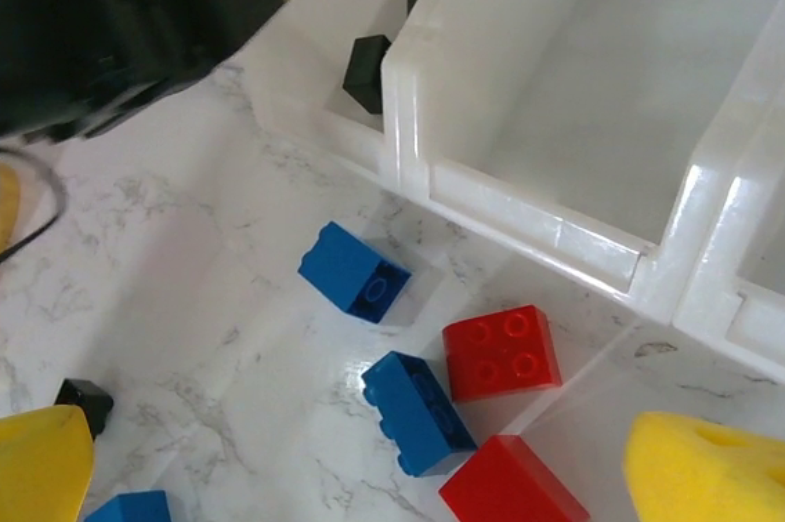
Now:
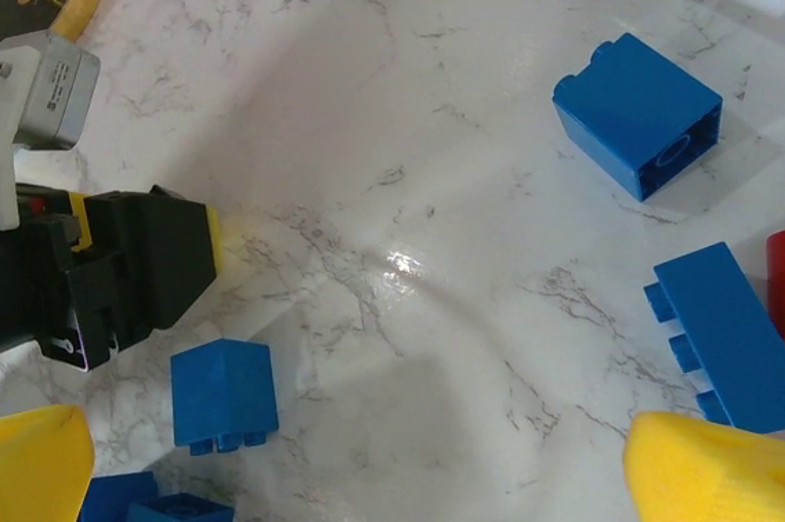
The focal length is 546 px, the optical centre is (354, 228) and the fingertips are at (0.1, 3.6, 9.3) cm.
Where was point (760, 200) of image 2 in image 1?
[438, 309]
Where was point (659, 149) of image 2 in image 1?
[358, 293]
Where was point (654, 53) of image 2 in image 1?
[345, 232]
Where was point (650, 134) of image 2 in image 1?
[351, 285]
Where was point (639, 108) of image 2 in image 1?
[342, 269]
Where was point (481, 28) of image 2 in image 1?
[273, 216]
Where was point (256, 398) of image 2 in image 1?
out of view
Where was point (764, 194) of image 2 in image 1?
[439, 304]
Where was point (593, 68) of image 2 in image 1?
[319, 245]
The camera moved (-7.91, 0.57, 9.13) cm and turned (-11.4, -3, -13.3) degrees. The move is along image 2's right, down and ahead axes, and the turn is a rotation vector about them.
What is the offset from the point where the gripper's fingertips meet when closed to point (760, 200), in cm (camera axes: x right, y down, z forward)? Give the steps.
In image 1: (438, 309)
Lens distortion: small
With the camera's turn undone = (438, 309) rotated by (11.4, 3, 13.3) degrees = (458, 221)
Shift in x = 458 − 760 = -302 px
Pixels from centre = 458 − 354 = 104 px
Depth = (focal length × move right − pixels from centre × move ahead) ÷ shift = (546 × (-7.91) − 104 × 9.13) ÷ (-302) = (-4318.86 − 949.52) ÷ (-302) = -5268.38 ÷ (-302) = 17.4 cm
Right of the camera ≈ 13.1 cm
Down from the camera ≈ -0.9 cm
Offset = (right, down, depth) − fingertips = (13.1, -0.9, 17.4) − (0.1, 3.6, 9.3) = (13.0, -4.5, 8.1) cm
Between the fingers? no
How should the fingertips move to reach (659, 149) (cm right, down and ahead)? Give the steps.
In image 1: (358, 293)
Lens distortion: small
With the camera's turn undone = (358, 293) rotated by (11.4, 3, 13.3) degrees = (384, 187)
Shift in x = 384 − 659 = -275 px
Pixels from centre = 384 − 354 = 30 px
Depth = (focal length × move right − pixels from centre × move ahead) ÷ shift = (546 × (-7.91) − 30 × 9.13) ÷ (-275) = (-4318.86 − 273.9) ÷ (-275) = -4592.76 ÷ (-275) = 16.7 cm
Right of the camera = (x − centre x) × depth ÷ focal length = (659 − 354) × 16.7 ÷ 546 = 9.3 cm
Down from the camera = (y − centre y) × depth ÷ focal length = (149 − 228) × 16.7 ÷ 546 = -2.4 cm
Offset = (right, down, depth) − fingertips = (9.3, -2.4, 16.7) − (0.1, 3.6, 9.3) = (9.2, -6.0, 7.4) cm
Between the fingers? no
